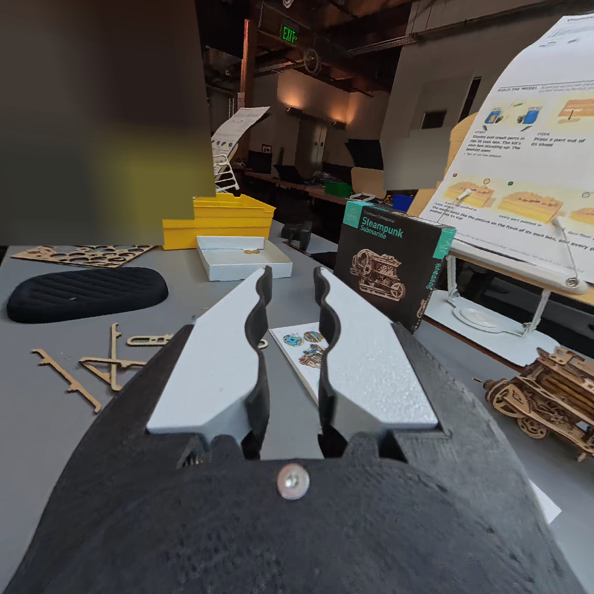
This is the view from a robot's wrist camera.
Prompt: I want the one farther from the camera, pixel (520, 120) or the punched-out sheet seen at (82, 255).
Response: punched-out sheet seen at (82, 255)

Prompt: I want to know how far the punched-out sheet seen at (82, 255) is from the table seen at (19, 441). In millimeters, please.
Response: 423

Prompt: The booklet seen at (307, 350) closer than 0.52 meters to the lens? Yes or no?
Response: Yes

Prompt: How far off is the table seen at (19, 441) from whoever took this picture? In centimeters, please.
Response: 21.6

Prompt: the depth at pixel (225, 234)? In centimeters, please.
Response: 67.2

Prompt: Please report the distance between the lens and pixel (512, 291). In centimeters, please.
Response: 112.7

